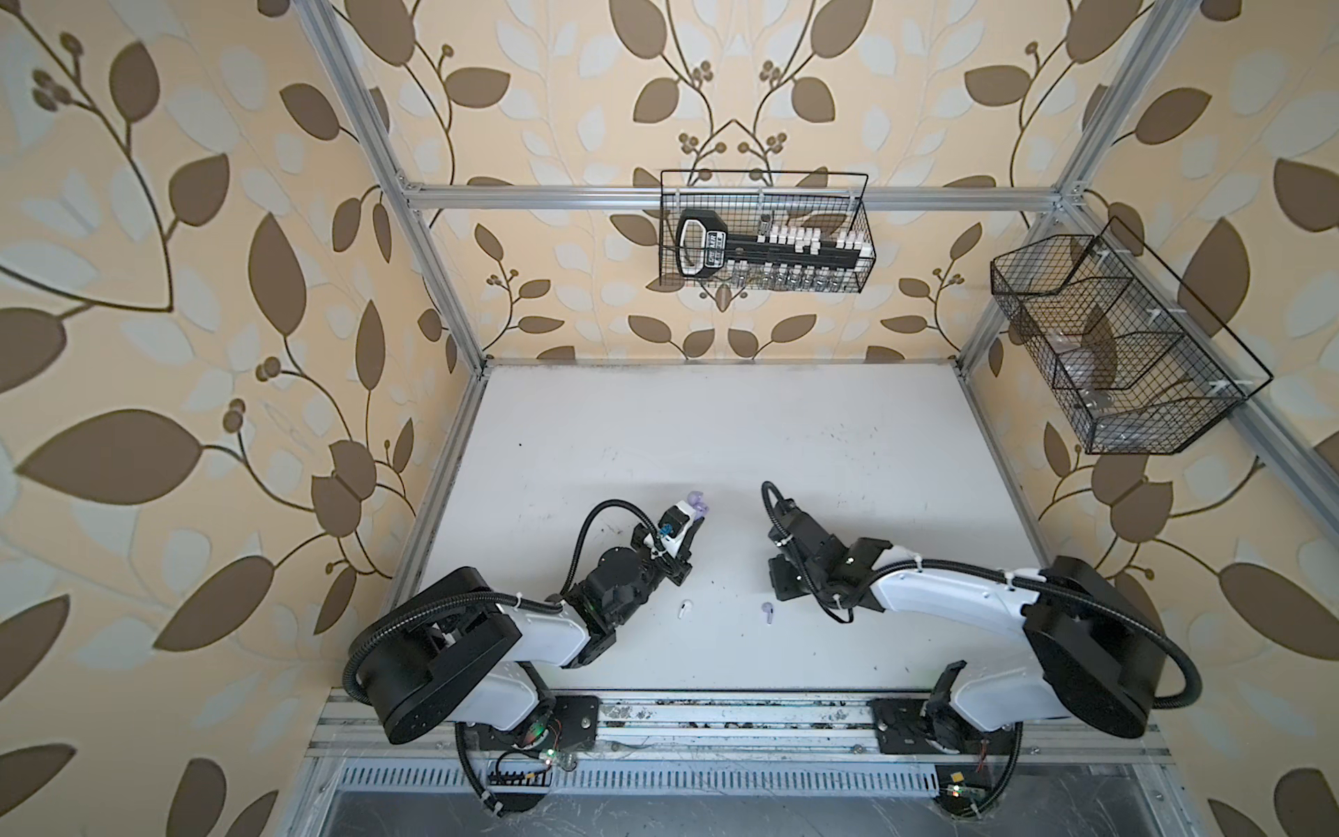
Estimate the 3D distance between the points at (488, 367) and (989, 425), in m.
1.186
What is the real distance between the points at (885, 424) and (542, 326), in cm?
80.0
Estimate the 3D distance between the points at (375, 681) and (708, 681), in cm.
49.5
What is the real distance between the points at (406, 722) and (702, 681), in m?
0.478
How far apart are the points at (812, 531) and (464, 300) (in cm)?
89.8
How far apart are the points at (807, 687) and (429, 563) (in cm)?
68.9
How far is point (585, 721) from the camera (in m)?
0.748
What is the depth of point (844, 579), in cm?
62.1
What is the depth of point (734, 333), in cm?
119.5
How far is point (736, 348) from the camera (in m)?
1.241
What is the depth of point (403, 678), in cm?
43.5
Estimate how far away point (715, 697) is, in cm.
78.1
